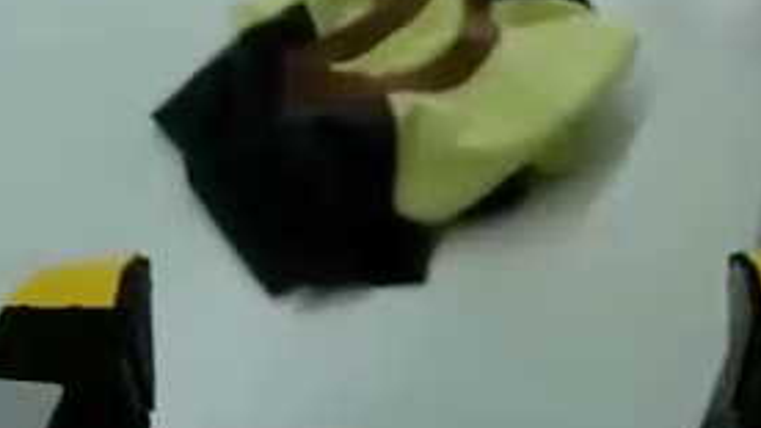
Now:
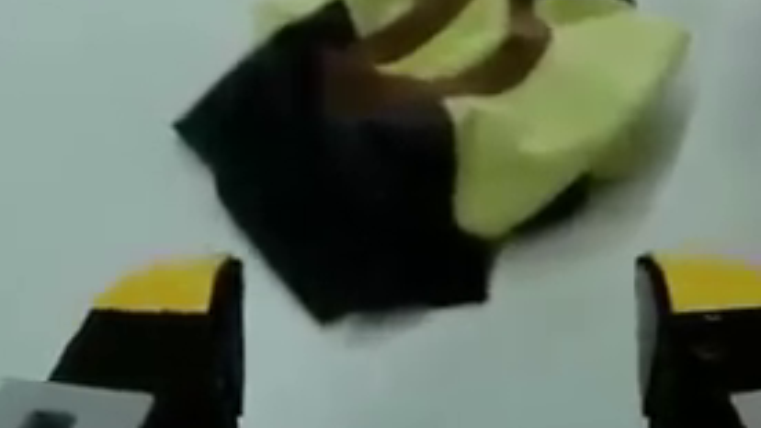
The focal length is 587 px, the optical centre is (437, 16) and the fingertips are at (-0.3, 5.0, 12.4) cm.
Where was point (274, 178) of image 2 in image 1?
[238, 166]
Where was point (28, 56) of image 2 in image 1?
[25, 52]
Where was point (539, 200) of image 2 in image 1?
[477, 191]
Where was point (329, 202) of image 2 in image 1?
[284, 188]
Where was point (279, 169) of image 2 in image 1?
[243, 159]
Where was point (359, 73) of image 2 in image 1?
[316, 70]
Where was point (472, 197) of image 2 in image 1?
[412, 187]
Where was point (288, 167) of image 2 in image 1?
[249, 155]
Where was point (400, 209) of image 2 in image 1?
[346, 197]
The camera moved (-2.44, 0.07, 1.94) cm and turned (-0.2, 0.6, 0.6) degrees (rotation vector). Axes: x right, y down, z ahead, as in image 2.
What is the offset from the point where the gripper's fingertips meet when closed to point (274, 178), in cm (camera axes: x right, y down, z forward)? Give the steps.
Match in image 1: (238, 166)
Lens distortion: too large to triangulate
Depth by eye ~ 21.6 cm
Right of the camera ~ -6.4 cm
Down from the camera ~ 6.3 cm
From the fingertips = (right, down, depth) - fingertips = (-6.4, 6.3, 21.6) - (-0.3, 5.0, 12.4) = (-6.1, 1.3, 9.2) cm
Between the fingers? no
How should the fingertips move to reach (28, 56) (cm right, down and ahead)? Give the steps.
Match in image 1: (25, 52)
Lens distortion: too large to triangulate
Depth by eye ~ 26.5 cm
Right of the camera ~ -22.5 cm
Down from the camera ~ 2.2 cm
From the fingertips = (right, down, depth) - fingertips = (-22.5, 2.2, 26.5) - (-0.3, 5.0, 12.4) = (-22.2, -2.8, 14.1) cm
Between the fingers? no
